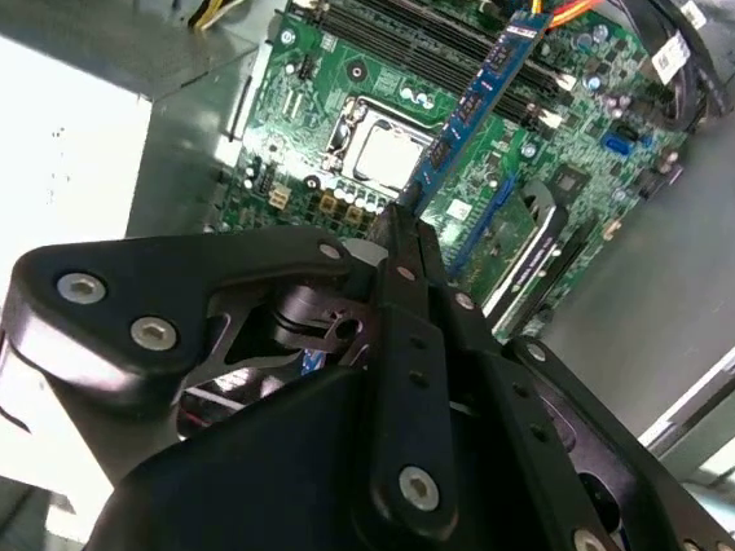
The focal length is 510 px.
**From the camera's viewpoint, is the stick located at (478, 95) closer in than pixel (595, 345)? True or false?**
True.

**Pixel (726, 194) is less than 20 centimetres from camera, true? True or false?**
False.

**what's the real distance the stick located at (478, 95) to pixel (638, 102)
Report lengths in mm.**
162 millimetres.

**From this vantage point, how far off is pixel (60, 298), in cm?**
7 centimetres.

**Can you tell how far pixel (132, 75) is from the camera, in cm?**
18 centimetres.

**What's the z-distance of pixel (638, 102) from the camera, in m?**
0.29 metres.

